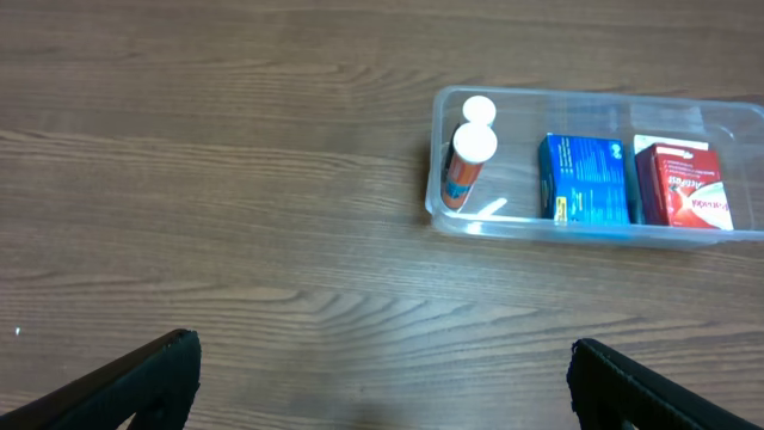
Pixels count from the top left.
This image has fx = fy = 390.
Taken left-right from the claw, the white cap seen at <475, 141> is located 7 cm to the right.
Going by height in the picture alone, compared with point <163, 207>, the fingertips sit lower.
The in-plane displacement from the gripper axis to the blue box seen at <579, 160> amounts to 21 cm to the right and 6 cm down.
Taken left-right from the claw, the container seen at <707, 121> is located 32 cm to the right.
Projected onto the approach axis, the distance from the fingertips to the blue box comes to 33 cm.
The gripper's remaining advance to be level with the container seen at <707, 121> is 31 cm.
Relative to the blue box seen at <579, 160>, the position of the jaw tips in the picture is lower.
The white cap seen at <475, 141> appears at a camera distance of 31 cm.
